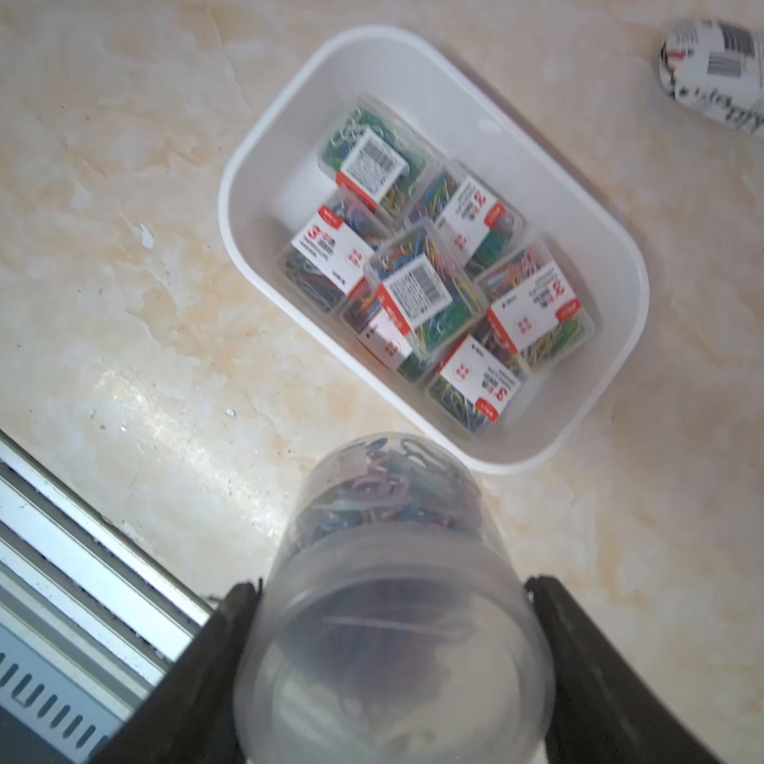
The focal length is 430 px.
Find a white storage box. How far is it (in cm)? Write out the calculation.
Location: (381, 62)
Endpoints: (272, 103), (602, 391)
Span in the image = sqrt((602 - 272)^2 + (391 - 103)^2) = 438 px
Real span ≈ 25.2 cm
Depth = focal length * real span / span in the image = 430 * 25.2 / 438 = 24.7 cm
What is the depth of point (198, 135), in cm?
30.7
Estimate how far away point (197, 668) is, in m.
0.069
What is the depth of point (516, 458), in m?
0.271
